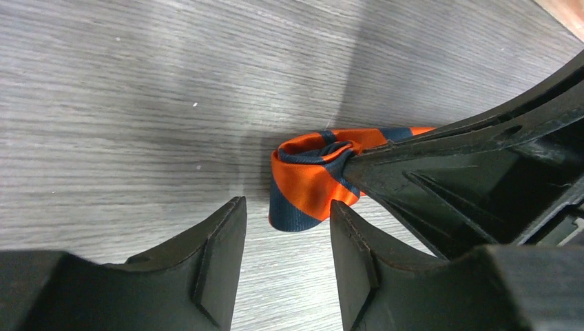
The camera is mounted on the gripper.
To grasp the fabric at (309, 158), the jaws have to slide right.
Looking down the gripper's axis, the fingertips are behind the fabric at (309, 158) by 0.6 inches.
